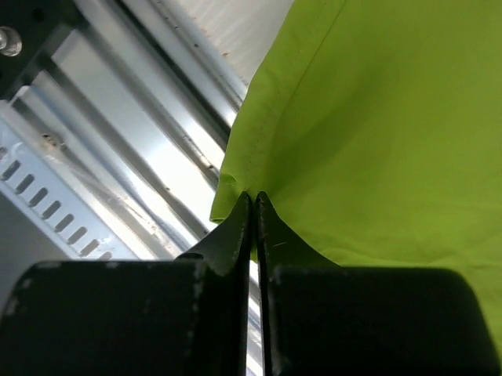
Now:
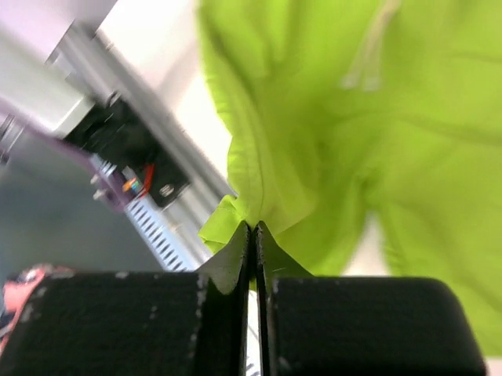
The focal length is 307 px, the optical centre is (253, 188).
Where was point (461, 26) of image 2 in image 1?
out of view
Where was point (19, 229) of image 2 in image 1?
out of view
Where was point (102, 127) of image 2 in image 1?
out of view
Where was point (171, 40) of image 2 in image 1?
out of view
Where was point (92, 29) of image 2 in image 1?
out of view
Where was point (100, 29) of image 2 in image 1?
out of view
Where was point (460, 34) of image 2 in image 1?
out of view
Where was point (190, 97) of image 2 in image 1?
out of view
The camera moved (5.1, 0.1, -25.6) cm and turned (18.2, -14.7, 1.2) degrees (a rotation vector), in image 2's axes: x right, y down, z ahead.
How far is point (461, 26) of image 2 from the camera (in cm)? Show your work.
Same point in image 1: out of view, so can't triangulate
Depth by eye ~ 33.1 cm
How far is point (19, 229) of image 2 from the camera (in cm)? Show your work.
Same point in image 1: out of view, so can't triangulate
Depth by eye ~ 60.2 cm
